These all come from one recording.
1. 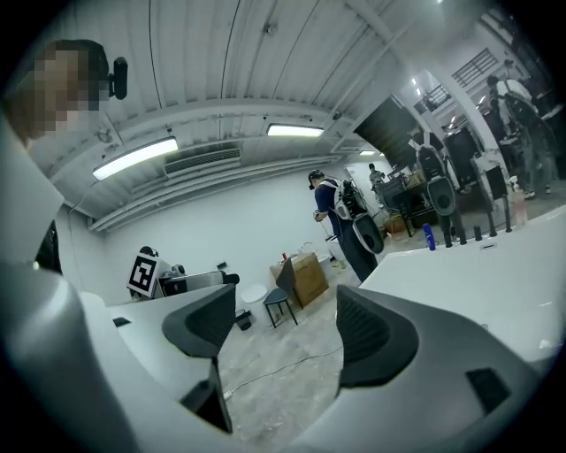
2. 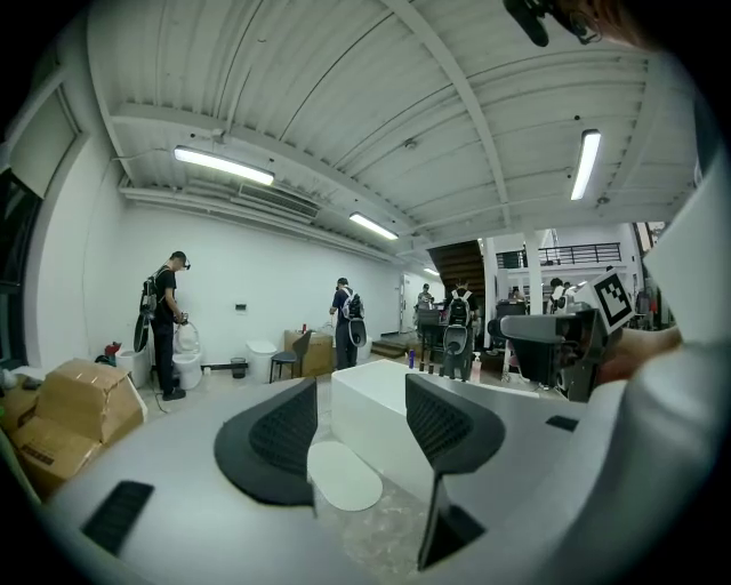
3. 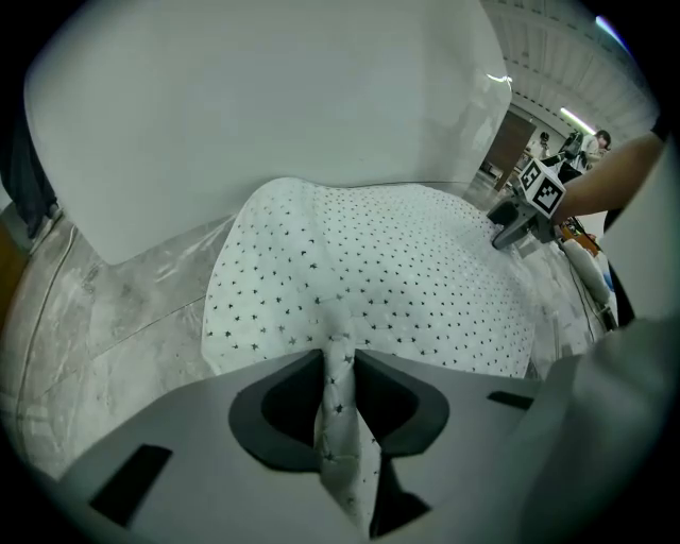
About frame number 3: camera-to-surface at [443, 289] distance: 0.16 meters
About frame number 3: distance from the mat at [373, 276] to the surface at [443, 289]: 0.09 meters
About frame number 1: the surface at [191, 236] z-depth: 2.10 meters
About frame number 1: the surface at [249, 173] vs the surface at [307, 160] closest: the surface at [249, 173]
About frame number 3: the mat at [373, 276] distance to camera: 0.15 meters
